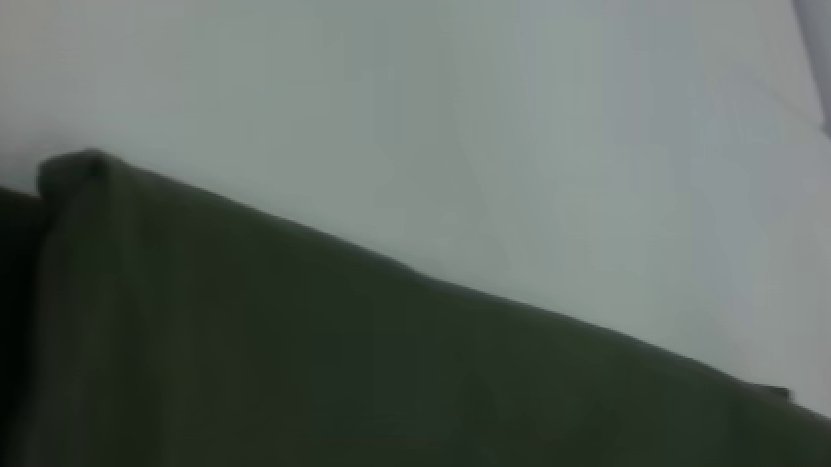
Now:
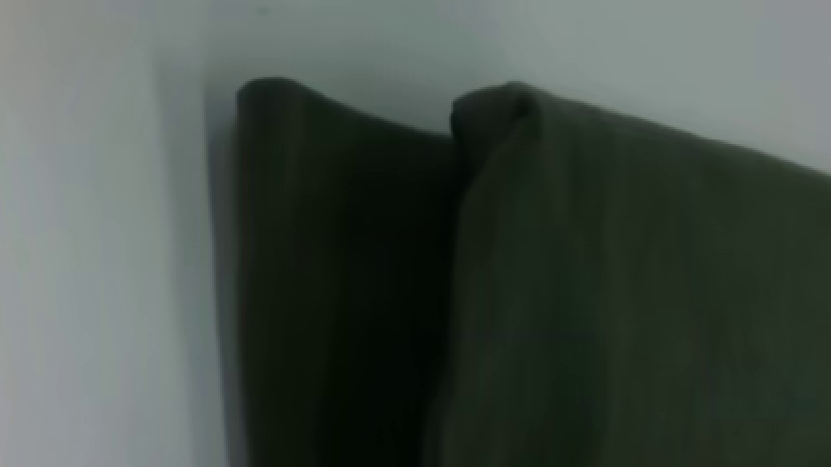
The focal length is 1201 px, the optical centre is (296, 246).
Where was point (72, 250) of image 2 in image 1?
out of view
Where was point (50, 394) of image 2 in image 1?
out of view
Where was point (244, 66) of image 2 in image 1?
out of view
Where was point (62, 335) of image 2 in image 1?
out of view
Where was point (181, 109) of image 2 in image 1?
out of view
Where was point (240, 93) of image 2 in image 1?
out of view
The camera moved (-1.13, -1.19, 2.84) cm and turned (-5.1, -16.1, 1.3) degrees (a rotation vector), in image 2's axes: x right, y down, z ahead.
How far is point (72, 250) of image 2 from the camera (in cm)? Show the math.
In image 1: out of view, so can't triangulate
Estimated depth: about 19.0 cm
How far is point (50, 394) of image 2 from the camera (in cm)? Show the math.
In image 1: out of view, so can't triangulate
Estimated depth: about 18.2 cm
